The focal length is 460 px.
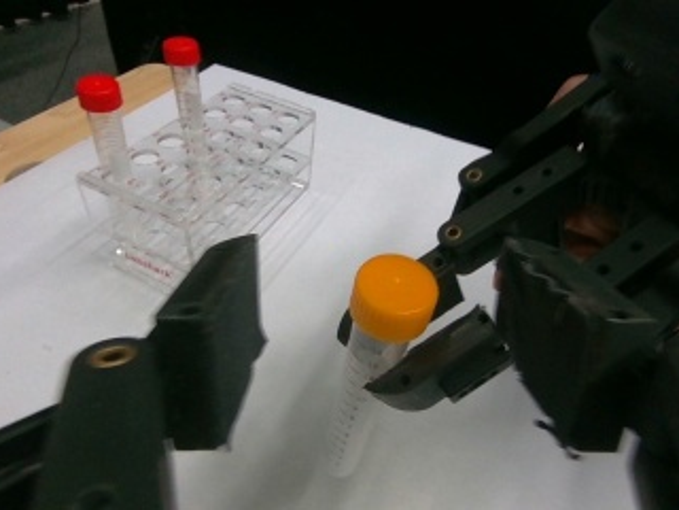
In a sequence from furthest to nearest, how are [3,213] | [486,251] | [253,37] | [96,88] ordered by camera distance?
[253,37], [3,213], [96,88], [486,251]

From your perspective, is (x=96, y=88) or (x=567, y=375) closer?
(x=567, y=375)

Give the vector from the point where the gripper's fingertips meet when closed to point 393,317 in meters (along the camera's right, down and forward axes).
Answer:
(0.004, 0.007, -0.004)

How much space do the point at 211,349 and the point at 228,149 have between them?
10.07 inches

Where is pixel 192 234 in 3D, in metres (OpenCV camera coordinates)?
(-0.082, -0.011, 0.256)

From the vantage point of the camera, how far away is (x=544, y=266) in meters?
0.09

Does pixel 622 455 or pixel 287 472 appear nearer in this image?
pixel 287 472

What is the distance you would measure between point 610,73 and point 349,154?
318 millimetres

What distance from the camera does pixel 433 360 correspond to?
0.13 m

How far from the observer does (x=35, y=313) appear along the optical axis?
0.928ft

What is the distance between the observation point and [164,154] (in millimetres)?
296

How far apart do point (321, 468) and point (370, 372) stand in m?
0.12

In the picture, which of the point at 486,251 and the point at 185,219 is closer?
the point at 486,251

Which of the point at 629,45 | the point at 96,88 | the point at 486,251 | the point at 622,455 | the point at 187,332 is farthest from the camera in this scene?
the point at 622,455

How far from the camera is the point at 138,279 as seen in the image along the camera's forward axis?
1.021 ft

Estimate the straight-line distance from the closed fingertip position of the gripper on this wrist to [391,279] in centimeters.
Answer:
0.4

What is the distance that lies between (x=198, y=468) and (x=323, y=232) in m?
0.19

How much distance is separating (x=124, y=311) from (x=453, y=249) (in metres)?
0.23

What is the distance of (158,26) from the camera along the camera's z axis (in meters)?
1.34

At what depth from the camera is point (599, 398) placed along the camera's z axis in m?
0.07

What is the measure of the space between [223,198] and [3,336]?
15.3 cm

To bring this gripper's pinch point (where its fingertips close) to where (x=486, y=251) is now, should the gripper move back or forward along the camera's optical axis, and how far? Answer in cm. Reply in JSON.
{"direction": "forward", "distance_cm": 4.5}

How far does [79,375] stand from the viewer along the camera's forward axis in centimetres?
6.4

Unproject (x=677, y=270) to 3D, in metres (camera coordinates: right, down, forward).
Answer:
(0.086, 0.004, 0.117)

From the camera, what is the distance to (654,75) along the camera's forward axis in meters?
0.12

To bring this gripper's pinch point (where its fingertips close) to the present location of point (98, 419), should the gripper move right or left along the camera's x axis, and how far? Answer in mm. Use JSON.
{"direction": "left", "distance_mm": 39}

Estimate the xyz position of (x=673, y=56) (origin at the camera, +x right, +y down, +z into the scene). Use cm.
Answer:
(8.1, -4.8, 11.1)
